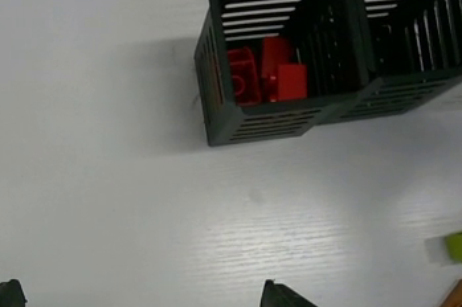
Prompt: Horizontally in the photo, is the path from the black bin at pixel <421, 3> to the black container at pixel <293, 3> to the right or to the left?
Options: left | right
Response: left

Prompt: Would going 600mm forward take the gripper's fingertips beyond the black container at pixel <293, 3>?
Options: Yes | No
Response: Yes

